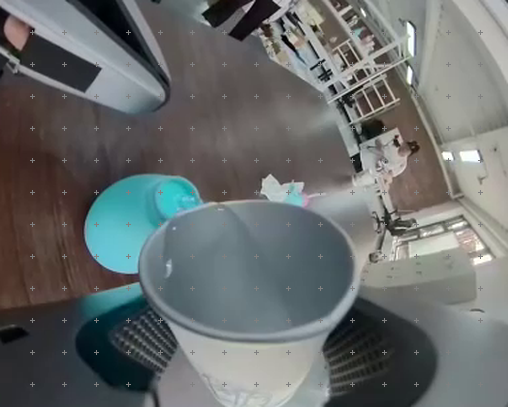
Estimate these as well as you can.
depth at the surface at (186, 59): 318 millimeters
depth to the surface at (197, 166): 287 millimeters
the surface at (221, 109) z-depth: 353 millimeters
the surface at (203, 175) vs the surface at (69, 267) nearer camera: the surface at (69, 267)
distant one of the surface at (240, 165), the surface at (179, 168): the surface at (240, 165)
